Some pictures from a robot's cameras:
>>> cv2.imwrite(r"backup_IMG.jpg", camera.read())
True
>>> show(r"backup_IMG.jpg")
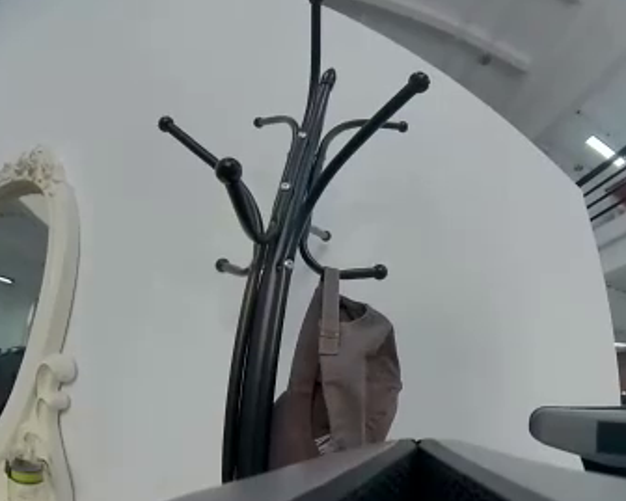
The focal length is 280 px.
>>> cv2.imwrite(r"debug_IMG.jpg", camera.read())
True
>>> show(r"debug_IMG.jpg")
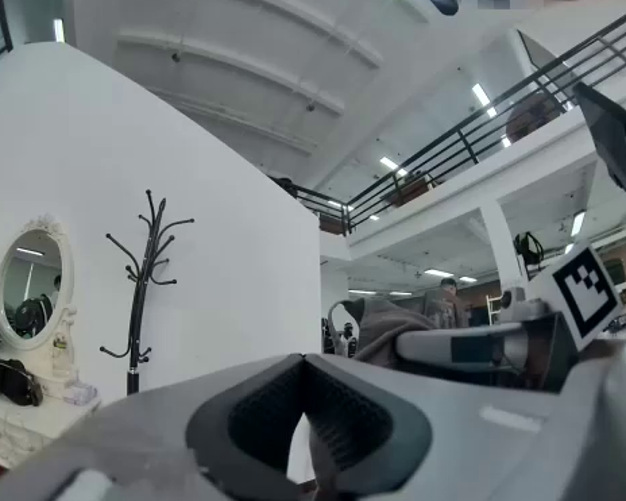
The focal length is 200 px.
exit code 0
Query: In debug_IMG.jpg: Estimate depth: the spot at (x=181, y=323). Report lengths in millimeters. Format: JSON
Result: {"estimate_mm": 886}
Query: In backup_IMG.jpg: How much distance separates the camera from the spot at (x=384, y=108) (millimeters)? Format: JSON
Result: {"estimate_mm": 277}
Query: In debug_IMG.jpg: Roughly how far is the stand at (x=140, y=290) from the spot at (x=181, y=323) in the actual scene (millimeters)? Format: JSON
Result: {"estimate_mm": 315}
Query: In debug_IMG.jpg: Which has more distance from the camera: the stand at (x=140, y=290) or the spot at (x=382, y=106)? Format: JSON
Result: {"estimate": "spot at (x=382, y=106)"}
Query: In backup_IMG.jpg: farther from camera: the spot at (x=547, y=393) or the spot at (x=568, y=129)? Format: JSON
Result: {"estimate": "spot at (x=568, y=129)"}
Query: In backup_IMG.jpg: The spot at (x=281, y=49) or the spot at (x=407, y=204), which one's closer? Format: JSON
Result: {"estimate": "spot at (x=407, y=204)"}
